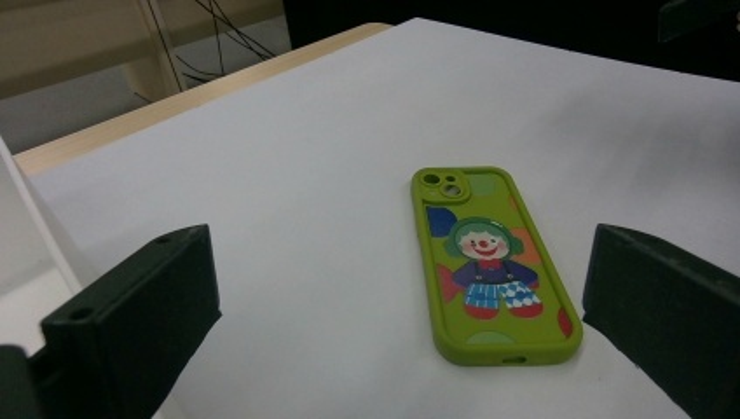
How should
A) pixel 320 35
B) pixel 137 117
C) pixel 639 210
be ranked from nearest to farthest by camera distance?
pixel 639 210
pixel 137 117
pixel 320 35

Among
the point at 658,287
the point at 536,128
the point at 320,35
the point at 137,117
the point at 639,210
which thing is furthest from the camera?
the point at 320,35

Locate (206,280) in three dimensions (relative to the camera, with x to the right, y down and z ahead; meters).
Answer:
(-0.034, 0.015, 0.080)

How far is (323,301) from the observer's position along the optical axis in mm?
224

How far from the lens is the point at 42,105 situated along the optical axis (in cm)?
188.2

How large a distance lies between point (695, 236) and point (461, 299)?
18.3 centimetres

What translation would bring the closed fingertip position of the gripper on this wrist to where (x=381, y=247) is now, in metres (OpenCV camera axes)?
(-0.002, 0.018, 0.143)

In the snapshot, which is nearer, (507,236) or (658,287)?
(658,287)

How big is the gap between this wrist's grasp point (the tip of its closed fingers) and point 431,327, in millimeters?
106

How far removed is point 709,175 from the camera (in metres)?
0.311

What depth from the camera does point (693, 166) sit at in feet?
1.052

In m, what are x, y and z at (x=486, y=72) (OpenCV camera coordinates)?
(0.147, -0.173, 0.476)

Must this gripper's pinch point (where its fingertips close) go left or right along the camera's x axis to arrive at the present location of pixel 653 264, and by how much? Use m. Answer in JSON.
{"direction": "right", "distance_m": 0.042}

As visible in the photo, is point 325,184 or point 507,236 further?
point 325,184

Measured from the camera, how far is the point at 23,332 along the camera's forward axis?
209mm

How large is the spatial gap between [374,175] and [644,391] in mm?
221

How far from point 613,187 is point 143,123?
480 mm

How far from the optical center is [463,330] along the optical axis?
19.6cm

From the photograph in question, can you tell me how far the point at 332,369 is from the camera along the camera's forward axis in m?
0.193

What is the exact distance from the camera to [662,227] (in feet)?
0.878

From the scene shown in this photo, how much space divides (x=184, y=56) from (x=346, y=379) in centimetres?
230.6

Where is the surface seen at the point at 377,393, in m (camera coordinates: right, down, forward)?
(0.004, 0.089, 0.184)

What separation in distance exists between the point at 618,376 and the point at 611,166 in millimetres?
200

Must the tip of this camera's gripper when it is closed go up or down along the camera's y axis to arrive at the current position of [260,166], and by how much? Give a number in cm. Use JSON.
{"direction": "up", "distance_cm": 4.5}

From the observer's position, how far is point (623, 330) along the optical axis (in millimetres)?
76

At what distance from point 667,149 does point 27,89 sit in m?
1.770

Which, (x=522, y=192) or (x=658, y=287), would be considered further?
(x=522, y=192)
